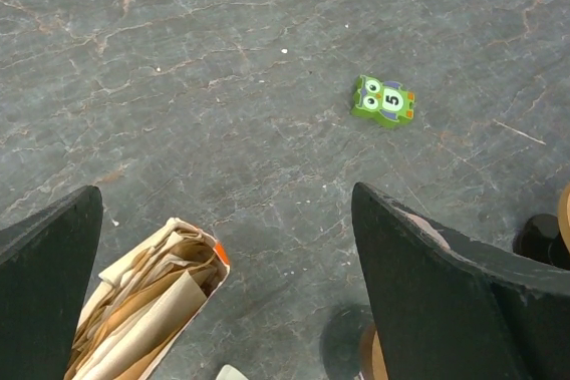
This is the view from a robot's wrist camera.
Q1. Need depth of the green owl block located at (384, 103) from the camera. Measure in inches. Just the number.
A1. 20.0

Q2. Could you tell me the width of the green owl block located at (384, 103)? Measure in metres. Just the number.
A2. 0.070

